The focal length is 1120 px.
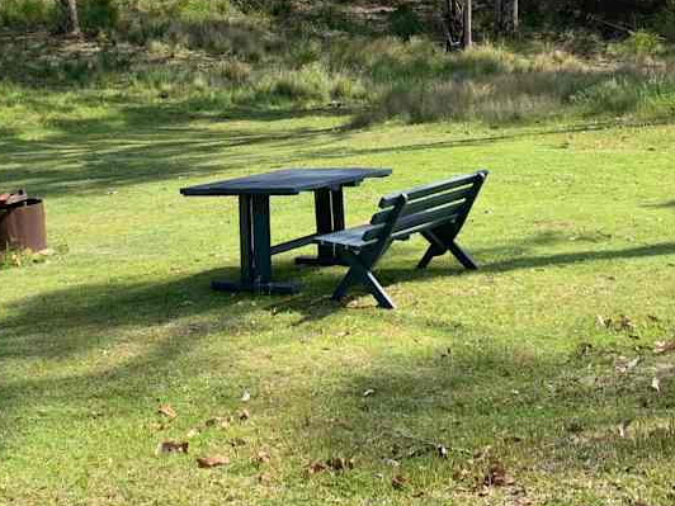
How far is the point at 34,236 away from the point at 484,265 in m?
4.00

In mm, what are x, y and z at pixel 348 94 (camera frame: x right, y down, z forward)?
(264, -3945, 27641)

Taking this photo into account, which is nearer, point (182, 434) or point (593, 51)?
point (182, 434)

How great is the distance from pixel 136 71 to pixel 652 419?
28494mm

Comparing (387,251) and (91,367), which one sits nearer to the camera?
(91,367)

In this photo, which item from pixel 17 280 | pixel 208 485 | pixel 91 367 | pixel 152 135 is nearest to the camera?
pixel 208 485

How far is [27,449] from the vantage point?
506 cm

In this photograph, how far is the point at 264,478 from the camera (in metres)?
4.69

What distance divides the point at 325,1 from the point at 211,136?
84.4 ft

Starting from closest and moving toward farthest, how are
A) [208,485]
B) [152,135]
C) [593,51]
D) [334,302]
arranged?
[208,485], [334,302], [152,135], [593,51]

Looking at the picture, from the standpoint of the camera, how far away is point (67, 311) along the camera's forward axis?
7.71 metres

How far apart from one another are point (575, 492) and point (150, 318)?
3.70 m

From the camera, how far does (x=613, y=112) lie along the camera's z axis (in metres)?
19.5

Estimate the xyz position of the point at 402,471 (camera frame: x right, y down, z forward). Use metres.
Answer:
(0.26, 0.87, 4.68)

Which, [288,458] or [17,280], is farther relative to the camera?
[17,280]

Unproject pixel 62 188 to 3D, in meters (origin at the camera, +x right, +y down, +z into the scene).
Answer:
(-3.61, -0.86, 14.65)

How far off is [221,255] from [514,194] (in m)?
3.62

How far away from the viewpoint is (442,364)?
606 centimetres

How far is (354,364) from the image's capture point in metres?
6.13

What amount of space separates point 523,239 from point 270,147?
31.7 feet

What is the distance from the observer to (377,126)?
825 inches

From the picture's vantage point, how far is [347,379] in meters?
5.88

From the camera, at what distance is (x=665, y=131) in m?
16.0
